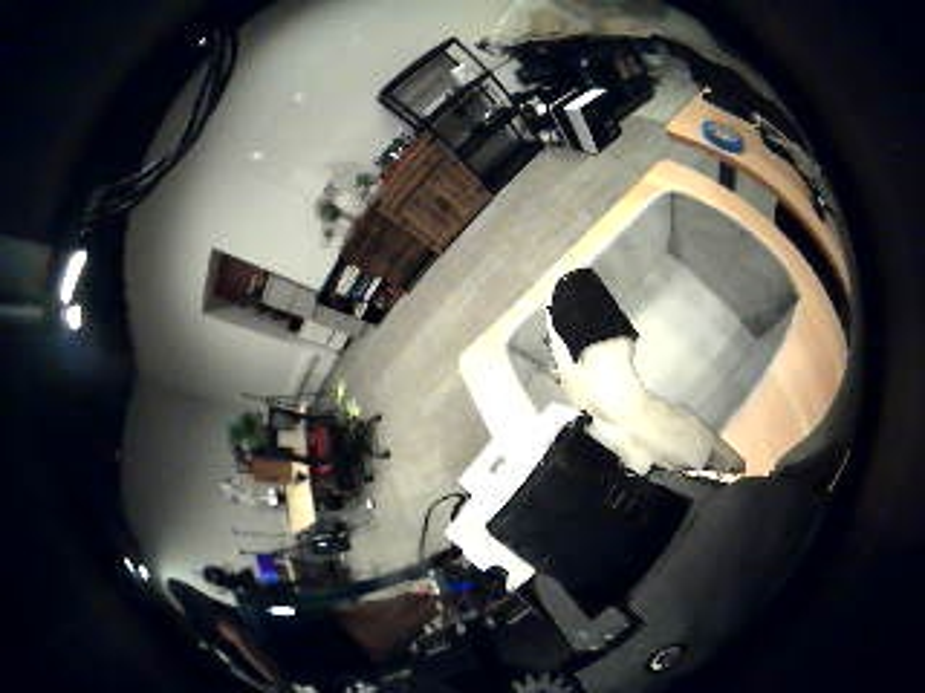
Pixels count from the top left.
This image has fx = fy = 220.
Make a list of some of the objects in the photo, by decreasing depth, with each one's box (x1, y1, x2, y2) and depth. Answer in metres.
1. green potted plant: [332, 381, 361, 433]; 2.458 m
2. wooden cabinet: [318, 136, 491, 323]; 1.680 m
3. green potted plant: [315, 170, 379, 243]; 1.615 m

